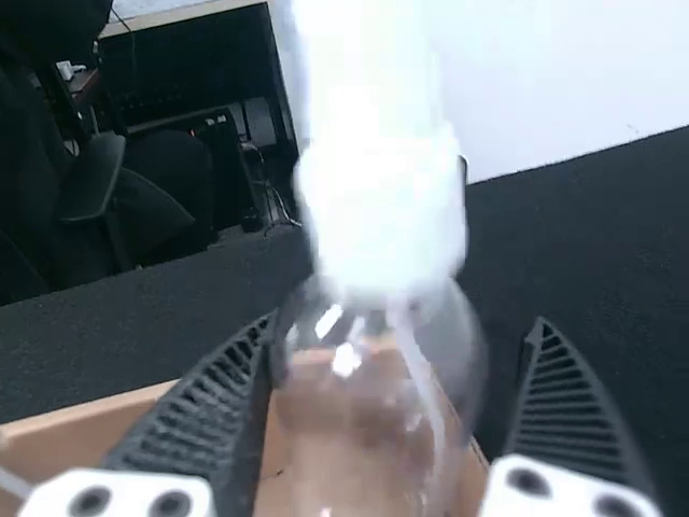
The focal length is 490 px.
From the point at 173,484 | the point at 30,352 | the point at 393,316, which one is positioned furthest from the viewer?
the point at 30,352

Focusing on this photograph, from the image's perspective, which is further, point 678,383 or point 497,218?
point 497,218

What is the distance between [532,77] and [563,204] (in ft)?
1.406

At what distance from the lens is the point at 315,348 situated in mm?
112

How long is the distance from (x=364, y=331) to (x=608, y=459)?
0.050 m

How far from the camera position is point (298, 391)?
4.49 inches

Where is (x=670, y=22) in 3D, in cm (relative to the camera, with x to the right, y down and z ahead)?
(28.6, -20.1, 41.9)

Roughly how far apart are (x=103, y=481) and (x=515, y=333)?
15.7 centimetres

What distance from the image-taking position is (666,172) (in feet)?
0.820

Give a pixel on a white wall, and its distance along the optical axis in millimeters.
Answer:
(560, 75), 559 millimeters

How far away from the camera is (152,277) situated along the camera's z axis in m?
0.249

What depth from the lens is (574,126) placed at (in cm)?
55.4

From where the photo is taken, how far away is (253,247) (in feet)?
0.846

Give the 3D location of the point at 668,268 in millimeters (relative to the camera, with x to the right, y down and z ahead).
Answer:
(138, 6, 204)

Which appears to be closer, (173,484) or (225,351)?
(173,484)

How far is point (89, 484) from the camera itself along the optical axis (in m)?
0.075

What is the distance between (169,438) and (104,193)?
57.9cm

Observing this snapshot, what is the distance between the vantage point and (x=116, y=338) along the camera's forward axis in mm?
223

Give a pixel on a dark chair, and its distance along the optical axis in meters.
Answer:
(98, 183), 0.616 meters
